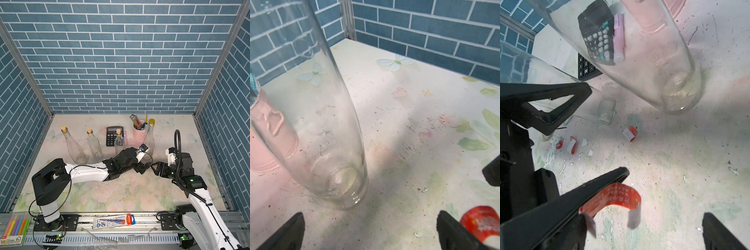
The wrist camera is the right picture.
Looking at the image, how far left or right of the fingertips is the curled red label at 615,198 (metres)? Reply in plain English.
Centering the tool tip on the curled red label at 615,198 calls for a sideways translation of 0.02 m to the left.
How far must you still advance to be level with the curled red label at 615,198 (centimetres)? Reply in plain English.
Depth-wise, along the approach, the curled red label at 615,198 lies in front of the fingers by 2 cm.
